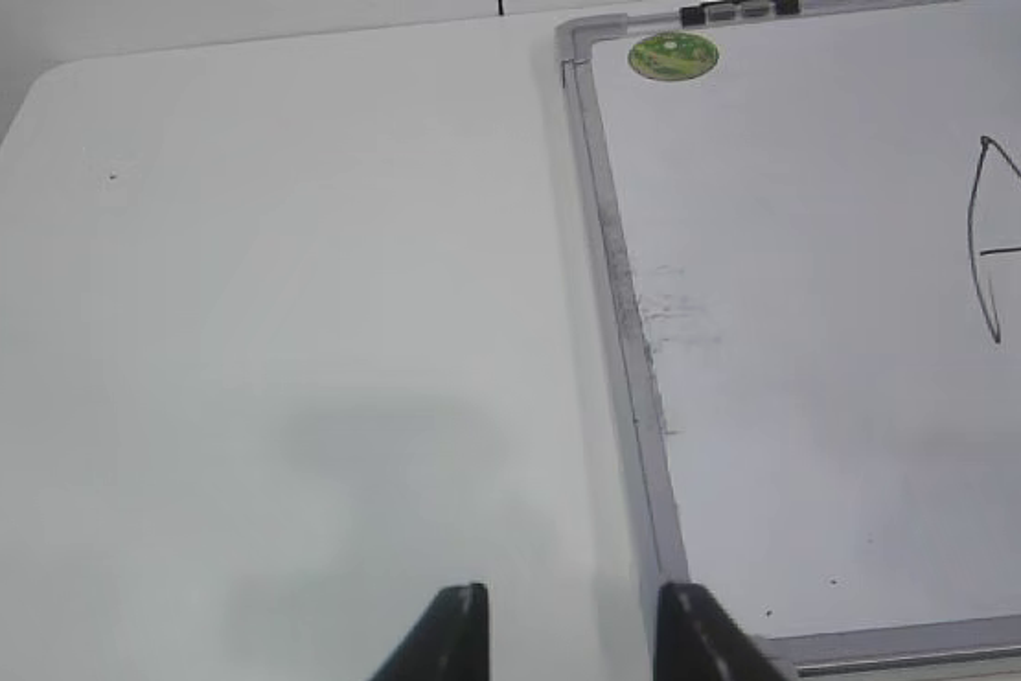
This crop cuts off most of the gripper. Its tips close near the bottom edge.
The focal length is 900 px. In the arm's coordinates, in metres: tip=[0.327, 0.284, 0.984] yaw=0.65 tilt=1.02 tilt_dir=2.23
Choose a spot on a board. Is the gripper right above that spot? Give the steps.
Board: at (871, 238)
Where the gripper would land: below the picture
Offset right in the picture ≈ 0.146 m
Offset up in the picture ≈ 0.291 m
Picture right, in the arm's axes = (cos(yaw), sin(yaw)) = (cos(0.65), sin(0.65)) = (0.796, 0.605)
Picture up, in the arm's axes = (-sin(yaw), cos(yaw)) = (-0.605, 0.796)
Move = offset right × picture right + offset up × picture up = 0.146 × (0.796, 0.605) + 0.291 × (-0.605, 0.796) = (-0.060, 0.320) m
New position = tip + move = (0.327, 0.284) + (-0.060, 0.320) = (0.267, 0.604) m
Length of the move = √((-0.060)² + 0.320²) = 0.326 m
Lined up (within 0.02 m)? 0.326 ≥ 0.02, so no
